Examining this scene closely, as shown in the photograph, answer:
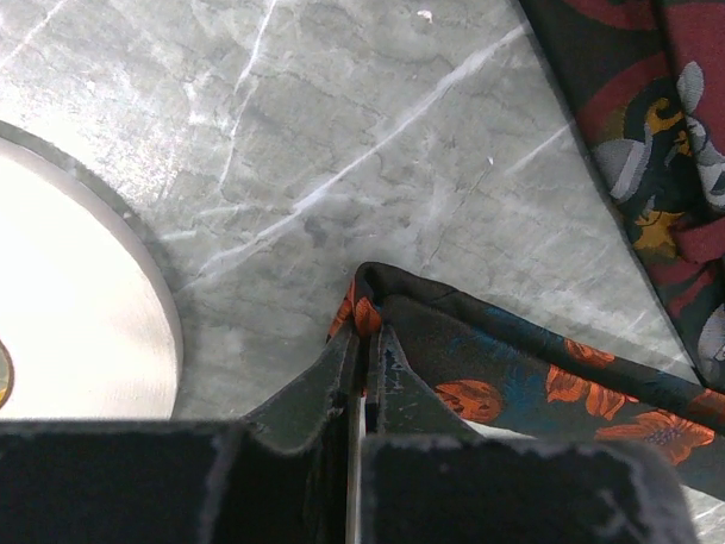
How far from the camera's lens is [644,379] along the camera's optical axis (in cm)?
17.6

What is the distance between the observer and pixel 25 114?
118 millimetres

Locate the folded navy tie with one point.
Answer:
[554, 389]

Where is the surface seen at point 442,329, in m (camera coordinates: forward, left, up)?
(0.151, -0.024, -0.017)

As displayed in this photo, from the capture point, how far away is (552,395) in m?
0.17

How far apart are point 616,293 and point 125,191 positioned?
0.484 feet

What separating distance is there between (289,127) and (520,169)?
63 mm

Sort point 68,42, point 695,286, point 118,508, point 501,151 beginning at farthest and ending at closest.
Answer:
1. point 695,286
2. point 501,151
3. point 68,42
4. point 118,508

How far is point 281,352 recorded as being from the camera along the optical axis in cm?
15.5

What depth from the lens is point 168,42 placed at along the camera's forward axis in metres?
0.12

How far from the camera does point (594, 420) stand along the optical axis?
0.569ft

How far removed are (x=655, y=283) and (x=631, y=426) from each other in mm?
54

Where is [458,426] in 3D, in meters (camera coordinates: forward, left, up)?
(0.075, -0.014, -0.023)

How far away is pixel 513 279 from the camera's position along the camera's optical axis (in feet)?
0.51

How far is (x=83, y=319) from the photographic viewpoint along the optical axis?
0.13 meters

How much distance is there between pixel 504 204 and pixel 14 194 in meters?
0.12

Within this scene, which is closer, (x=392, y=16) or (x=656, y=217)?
(x=392, y=16)

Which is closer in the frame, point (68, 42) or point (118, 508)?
point (118, 508)
